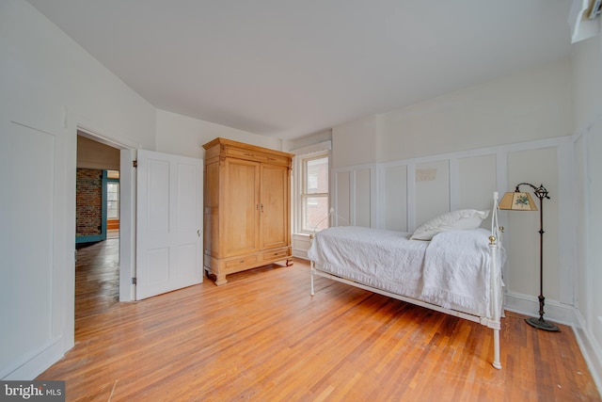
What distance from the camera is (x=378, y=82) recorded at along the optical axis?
2691 mm

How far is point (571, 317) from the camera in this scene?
221cm

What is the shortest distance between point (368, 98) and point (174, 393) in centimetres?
369

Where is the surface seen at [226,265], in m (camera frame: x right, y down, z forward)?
(-1.20, 1.04, 3.48)

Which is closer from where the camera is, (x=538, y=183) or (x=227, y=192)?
(x=538, y=183)

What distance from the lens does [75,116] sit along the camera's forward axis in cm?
196

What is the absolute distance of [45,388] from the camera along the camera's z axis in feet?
4.74

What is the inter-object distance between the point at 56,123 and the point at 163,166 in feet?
4.36

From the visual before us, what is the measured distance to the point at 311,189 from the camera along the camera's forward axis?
16.3 ft

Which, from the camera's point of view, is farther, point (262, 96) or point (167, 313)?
point (262, 96)

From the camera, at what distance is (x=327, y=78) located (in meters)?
2.60

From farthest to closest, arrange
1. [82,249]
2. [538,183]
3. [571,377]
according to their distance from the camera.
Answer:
[82,249] > [538,183] > [571,377]

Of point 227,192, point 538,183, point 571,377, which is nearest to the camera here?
point 571,377

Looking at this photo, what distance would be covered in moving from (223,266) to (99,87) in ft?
8.78

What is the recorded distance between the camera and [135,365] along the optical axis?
5.58 ft

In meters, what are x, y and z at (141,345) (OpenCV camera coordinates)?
(-1.43, 1.30, 1.94)

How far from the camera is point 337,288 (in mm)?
3238

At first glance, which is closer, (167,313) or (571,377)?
(571,377)

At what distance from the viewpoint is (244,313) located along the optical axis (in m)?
2.50

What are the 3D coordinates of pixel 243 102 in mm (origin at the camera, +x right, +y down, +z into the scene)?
(-855, -1460, 3197)

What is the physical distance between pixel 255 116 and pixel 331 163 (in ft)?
5.63

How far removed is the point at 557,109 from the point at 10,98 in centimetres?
474

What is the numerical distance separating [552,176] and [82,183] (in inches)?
435
